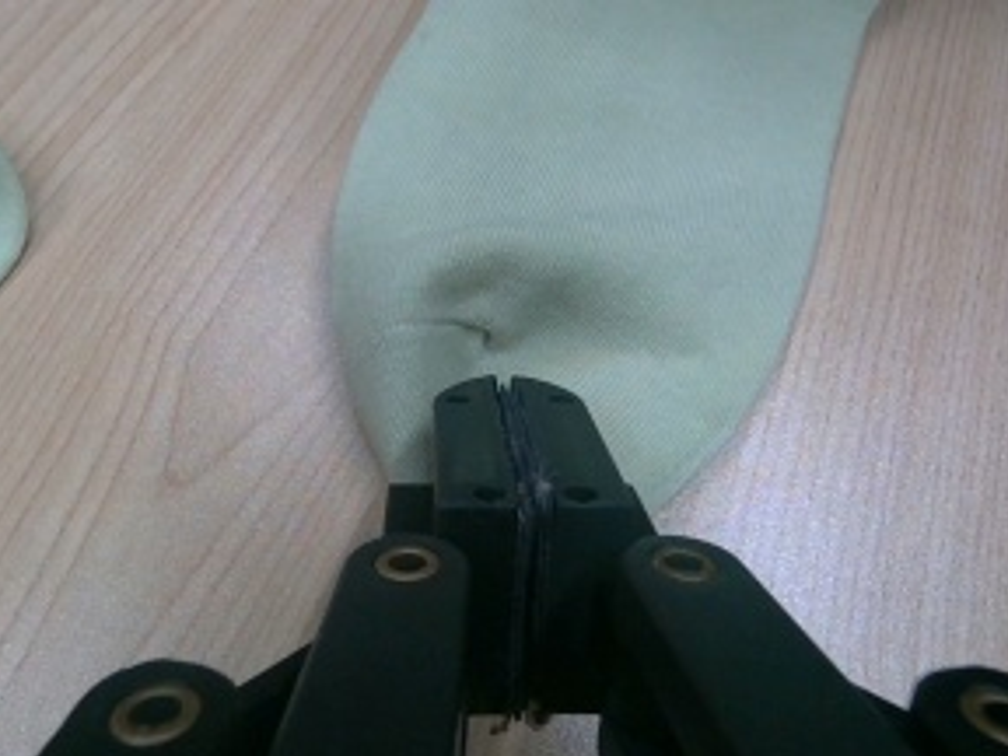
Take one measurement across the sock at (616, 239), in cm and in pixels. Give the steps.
Real span ≈ 8.0 cm
Edge pixels: (339, 215), (810, 256)
Apparent span = √((810 − 339)² + (256 − 215)²) = 473 px
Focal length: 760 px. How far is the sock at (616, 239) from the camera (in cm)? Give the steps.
Distance = focal length × real span / apparent span = 760 × 8.0 / 473 = 12.9 cm
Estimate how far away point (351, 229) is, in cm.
11.6
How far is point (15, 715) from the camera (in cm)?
10.1
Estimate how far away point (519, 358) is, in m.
0.105
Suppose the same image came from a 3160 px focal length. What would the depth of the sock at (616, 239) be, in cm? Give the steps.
Distance = focal length × real span / apparent span = 3160 × 8.0 / 473 = 53.4 cm
